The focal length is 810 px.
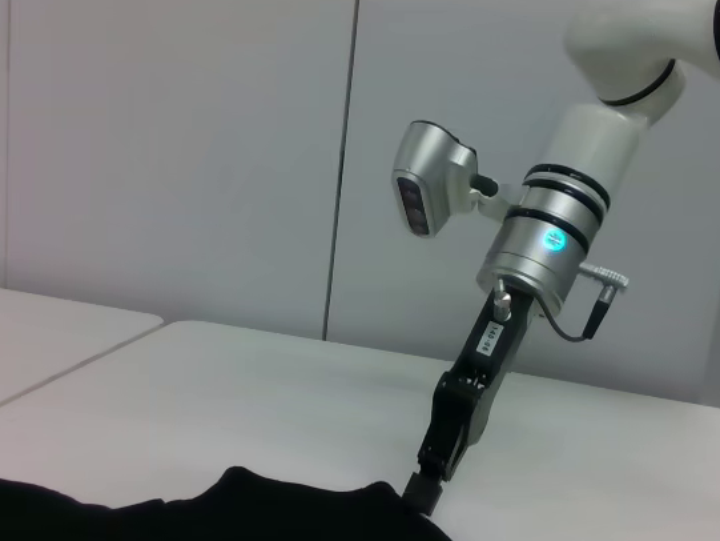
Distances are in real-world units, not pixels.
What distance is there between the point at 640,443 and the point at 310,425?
0.271 m

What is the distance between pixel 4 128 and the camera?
0.933 m

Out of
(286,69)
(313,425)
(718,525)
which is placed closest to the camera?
(718,525)

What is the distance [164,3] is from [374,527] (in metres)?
0.634

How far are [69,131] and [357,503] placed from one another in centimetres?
61.7

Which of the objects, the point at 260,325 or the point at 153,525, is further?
the point at 260,325

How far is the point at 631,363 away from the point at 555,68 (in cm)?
30.7

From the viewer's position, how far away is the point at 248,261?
0.904 metres

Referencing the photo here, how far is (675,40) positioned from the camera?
49.0cm

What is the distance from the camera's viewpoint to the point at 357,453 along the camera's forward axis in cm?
59.0

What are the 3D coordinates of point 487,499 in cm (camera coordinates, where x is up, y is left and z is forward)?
(-15.1, -8.5, 53.8)

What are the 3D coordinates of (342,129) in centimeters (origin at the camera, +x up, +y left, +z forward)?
(14.8, 1.8, 85.8)

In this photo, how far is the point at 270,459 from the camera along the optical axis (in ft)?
1.854

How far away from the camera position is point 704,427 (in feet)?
2.376

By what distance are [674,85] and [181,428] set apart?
0.419m

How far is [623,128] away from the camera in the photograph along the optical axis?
0.534m

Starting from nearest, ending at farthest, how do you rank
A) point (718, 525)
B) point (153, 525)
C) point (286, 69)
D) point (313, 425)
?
point (153, 525) < point (718, 525) < point (313, 425) < point (286, 69)

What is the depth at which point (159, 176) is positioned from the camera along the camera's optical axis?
90.9 cm

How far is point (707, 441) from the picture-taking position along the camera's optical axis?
27.02 inches

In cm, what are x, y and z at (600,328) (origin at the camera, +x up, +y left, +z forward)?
(-5.9, -24.7, 83.5)

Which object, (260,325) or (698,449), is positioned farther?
(260,325)

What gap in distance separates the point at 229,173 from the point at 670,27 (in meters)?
0.520

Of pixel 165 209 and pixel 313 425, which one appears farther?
pixel 165 209
